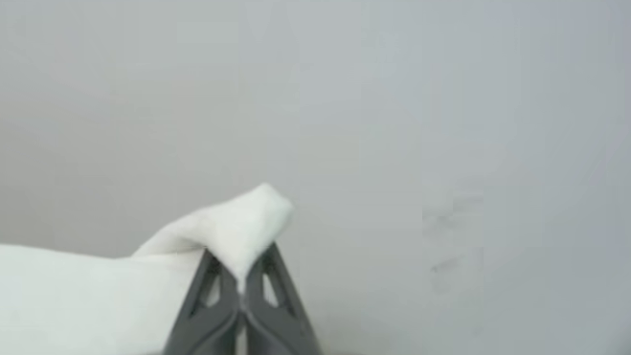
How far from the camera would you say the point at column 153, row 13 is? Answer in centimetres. Approximately 45.7 centimetres.
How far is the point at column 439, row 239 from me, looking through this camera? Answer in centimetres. Roughly 69.8 centimetres.
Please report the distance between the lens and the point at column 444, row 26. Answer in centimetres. Roughly 54.4 centimetres from the viewpoint.
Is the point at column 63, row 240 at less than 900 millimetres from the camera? Yes
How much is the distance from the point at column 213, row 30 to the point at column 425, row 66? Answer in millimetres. Around 240 millimetres.
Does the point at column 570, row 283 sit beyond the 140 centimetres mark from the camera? No
